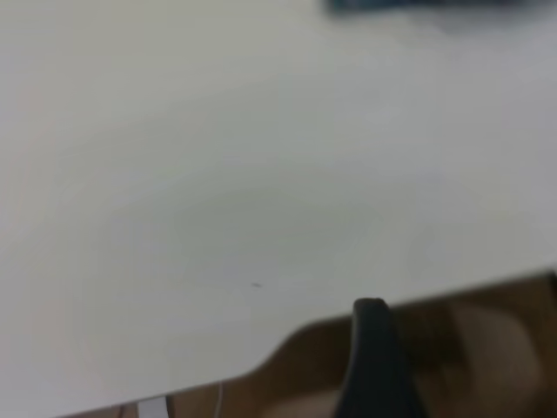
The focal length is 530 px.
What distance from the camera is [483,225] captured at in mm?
395

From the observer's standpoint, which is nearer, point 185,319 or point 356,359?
point 356,359

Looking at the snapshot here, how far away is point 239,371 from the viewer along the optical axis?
0.351 m

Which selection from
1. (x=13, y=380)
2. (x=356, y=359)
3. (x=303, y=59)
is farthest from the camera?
(x=303, y=59)

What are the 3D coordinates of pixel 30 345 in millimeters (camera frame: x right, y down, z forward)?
(-169, 87, 357)

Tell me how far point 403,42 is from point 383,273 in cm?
20.9

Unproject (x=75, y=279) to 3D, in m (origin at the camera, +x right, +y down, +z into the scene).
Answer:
(-0.146, 0.046, 0.376)

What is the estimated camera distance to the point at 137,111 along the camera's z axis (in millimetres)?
432

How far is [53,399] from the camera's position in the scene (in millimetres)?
343

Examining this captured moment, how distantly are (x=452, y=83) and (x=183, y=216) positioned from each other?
0.245 meters

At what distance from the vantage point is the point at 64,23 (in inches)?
18.35

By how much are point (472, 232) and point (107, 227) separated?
0.876 feet

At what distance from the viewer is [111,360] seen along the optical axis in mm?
354

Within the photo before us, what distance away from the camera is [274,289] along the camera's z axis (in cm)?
37.4

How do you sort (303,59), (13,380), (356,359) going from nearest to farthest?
1. (356,359)
2. (13,380)
3. (303,59)

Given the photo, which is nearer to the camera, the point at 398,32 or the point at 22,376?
the point at 22,376

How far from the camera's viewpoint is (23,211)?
397 millimetres

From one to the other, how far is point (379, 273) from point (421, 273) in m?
0.030

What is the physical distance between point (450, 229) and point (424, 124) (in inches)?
3.56

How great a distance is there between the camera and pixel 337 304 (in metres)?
0.370

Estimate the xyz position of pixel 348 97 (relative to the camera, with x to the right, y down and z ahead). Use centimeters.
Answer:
(5.3, -9.6, 43.8)

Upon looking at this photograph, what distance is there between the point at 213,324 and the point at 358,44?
0.265 m
